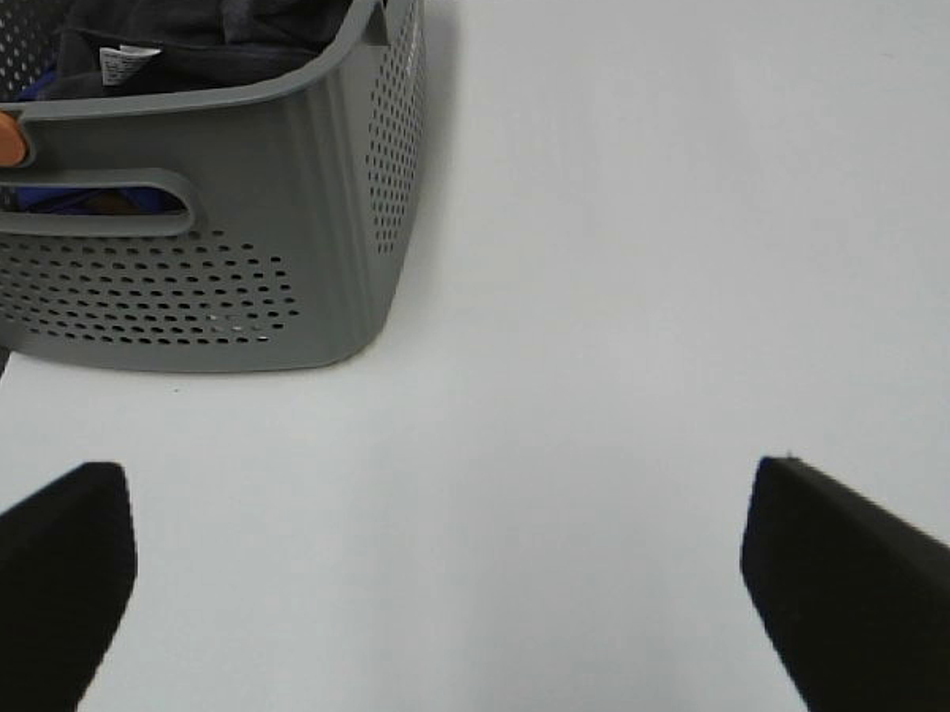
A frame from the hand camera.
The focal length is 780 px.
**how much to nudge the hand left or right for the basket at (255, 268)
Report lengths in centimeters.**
Estimate: 8.3 centimeters left.

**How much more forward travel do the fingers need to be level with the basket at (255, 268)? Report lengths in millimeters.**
248 millimeters ahead.

